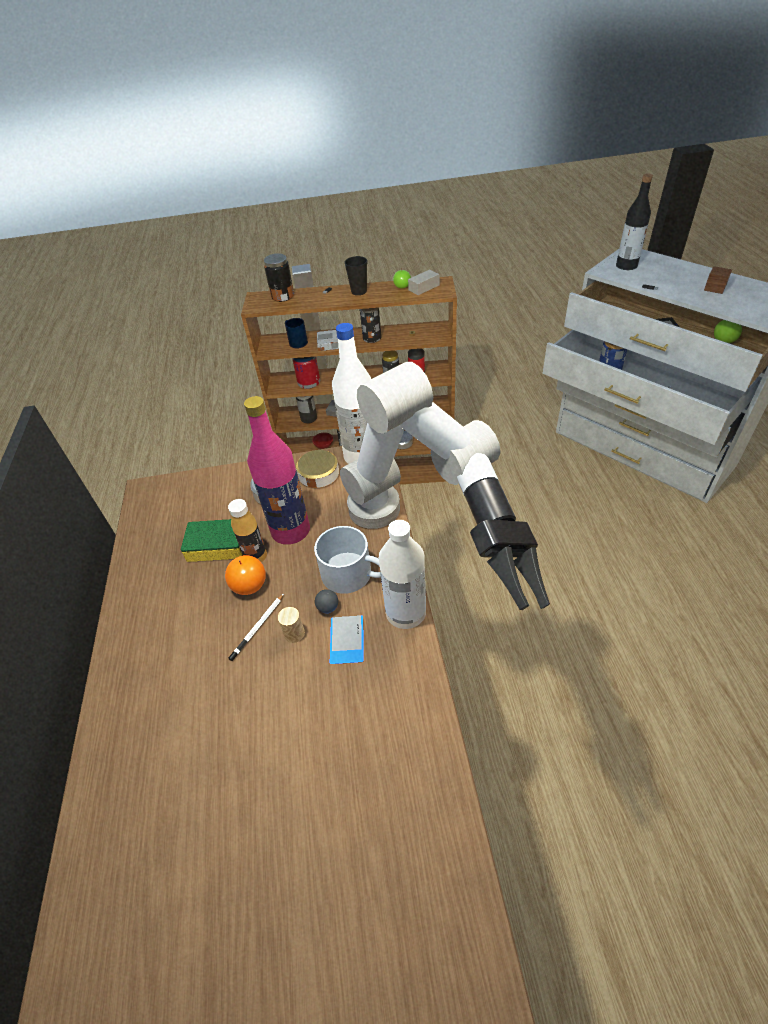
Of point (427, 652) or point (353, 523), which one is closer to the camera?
point (427, 652)

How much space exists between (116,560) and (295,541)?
34.0 centimetres

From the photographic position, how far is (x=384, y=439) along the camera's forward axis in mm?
911

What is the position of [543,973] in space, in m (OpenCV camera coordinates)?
(0.377, 1.091, 1.397)

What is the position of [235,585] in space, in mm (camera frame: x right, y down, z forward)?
(-251, 124, 997)

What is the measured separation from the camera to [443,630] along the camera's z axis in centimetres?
203.8

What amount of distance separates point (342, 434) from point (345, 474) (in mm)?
158

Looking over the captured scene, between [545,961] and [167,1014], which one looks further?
[545,961]

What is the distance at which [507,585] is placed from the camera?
2.739ft

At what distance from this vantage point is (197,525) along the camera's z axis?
3.635ft

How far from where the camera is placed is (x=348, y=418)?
1.15m

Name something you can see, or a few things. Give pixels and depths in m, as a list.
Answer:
- can (317, 468): 1.193 m
- cylinder (291, 624): 0.927 m

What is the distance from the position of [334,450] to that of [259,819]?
28.92 inches

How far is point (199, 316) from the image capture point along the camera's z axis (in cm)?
364.8

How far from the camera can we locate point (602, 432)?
8.156 feet

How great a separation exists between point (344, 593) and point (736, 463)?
208.6 centimetres

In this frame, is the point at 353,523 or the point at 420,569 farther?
the point at 353,523

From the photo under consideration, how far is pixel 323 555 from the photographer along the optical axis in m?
1.05
